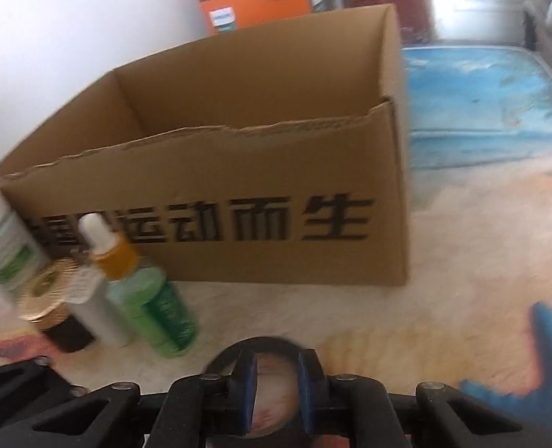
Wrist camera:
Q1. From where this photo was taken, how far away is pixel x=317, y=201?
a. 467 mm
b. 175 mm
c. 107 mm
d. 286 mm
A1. b

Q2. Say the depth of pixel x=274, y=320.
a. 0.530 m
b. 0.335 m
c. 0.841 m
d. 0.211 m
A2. d

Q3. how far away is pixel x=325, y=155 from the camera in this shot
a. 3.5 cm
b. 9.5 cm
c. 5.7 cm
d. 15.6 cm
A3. d

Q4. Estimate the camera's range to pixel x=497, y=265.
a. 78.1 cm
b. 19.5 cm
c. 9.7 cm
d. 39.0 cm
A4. b

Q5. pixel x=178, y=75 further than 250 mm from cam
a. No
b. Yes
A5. b

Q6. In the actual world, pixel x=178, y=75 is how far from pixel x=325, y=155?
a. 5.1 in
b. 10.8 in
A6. b

